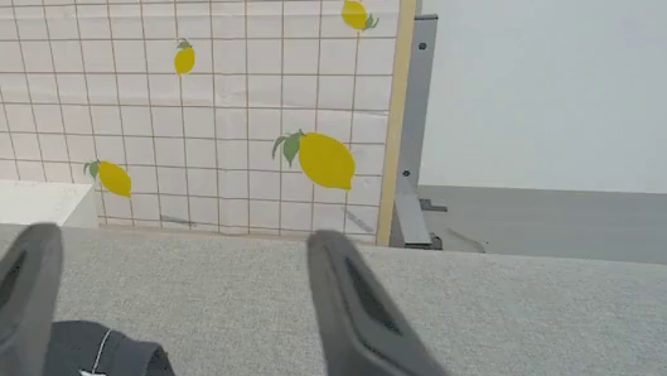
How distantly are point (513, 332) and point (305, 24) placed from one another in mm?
571

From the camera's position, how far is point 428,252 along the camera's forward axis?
45.5 cm

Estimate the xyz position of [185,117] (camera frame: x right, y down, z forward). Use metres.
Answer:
(-0.214, -0.105, 0.907)

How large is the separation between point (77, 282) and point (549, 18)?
0.842 metres

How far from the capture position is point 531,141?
1104mm

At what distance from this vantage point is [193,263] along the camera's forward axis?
41.3 centimetres

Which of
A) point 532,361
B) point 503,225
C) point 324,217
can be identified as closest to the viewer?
point 532,361

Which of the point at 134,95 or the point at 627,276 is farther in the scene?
the point at 134,95

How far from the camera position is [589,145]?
1105 mm

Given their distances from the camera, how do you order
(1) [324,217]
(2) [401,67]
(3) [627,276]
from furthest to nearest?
(1) [324,217], (2) [401,67], (3) [627,276]

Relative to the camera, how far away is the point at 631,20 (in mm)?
1014

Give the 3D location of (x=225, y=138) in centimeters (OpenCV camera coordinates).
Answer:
(-15.7, -7.4, 91.9)

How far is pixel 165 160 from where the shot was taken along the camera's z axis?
93.9 centimetres

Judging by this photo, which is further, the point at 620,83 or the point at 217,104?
the point at 620,83

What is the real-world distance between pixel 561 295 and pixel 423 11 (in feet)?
2.231

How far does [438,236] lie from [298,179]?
0.805 feet

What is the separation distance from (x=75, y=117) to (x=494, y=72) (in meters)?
0.649

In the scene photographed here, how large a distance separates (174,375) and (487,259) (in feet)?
0.761

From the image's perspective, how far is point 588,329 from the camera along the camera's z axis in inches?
14.90

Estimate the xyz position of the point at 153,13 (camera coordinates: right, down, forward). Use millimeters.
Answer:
(-244, -244, 835)

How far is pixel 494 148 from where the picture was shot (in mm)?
1109

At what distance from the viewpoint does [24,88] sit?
886 millimetres

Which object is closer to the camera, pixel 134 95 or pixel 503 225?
pixel 134 95
